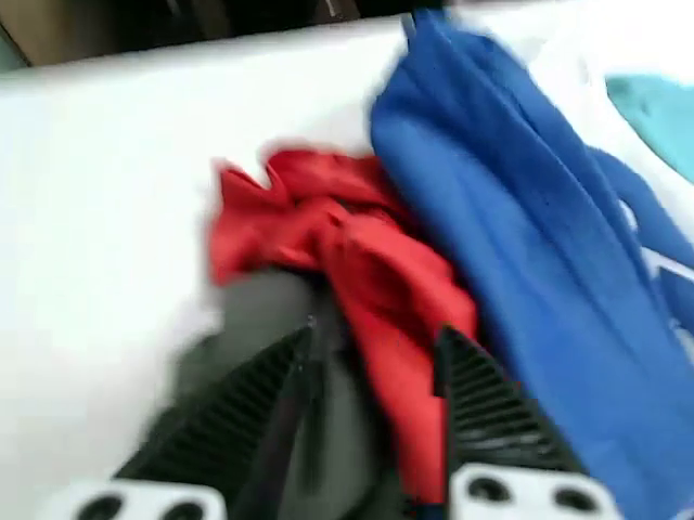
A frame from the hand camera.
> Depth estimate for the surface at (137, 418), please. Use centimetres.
Maybe 22.5 centimetres.
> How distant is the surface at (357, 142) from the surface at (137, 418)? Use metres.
Estimated: 0.183 metres.
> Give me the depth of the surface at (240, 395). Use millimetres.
99 millimetres from the camera.
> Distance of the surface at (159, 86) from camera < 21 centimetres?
no
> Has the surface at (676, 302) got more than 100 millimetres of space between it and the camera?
yes
